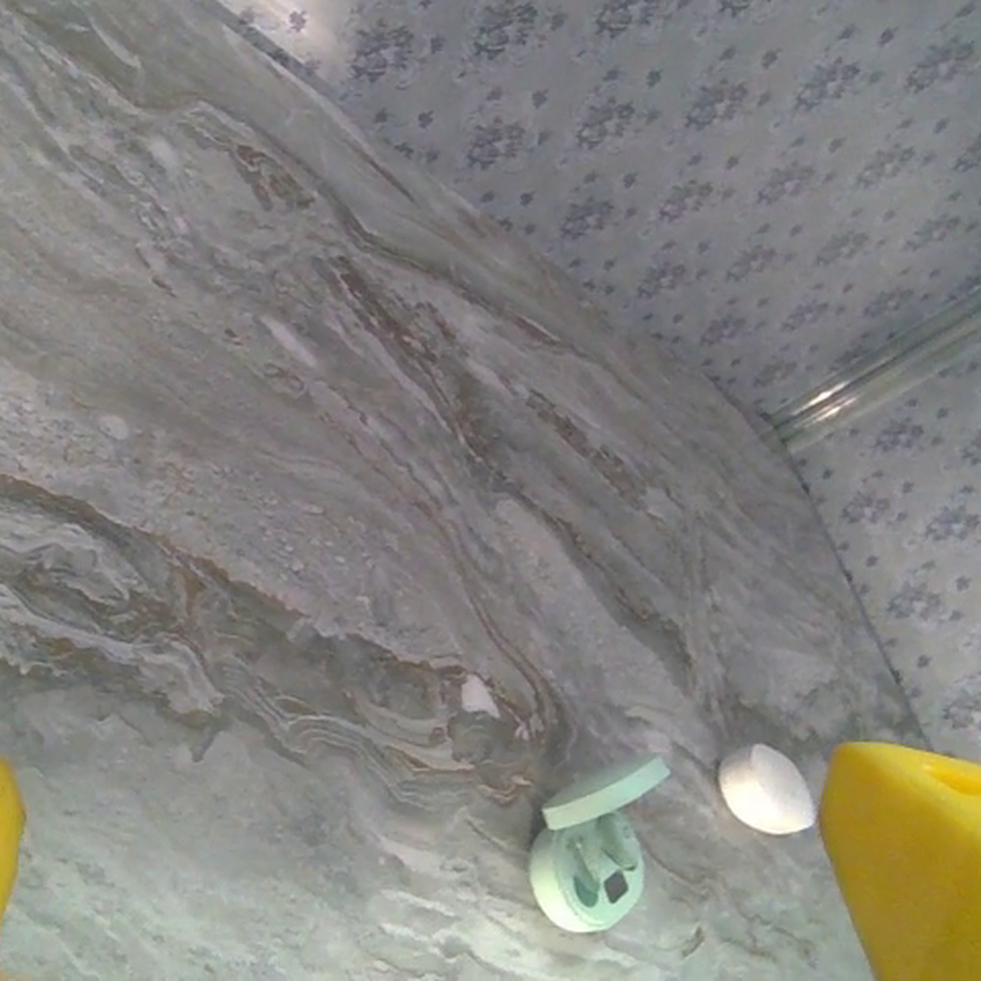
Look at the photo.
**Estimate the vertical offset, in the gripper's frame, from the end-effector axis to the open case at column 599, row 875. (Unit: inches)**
7.5 in down

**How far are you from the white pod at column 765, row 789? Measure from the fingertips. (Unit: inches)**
15.4 in

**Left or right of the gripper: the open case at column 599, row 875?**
right

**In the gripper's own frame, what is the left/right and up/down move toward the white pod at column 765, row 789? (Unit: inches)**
7.2 in right; 9.7 in down

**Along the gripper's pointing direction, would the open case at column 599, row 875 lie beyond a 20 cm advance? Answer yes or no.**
no

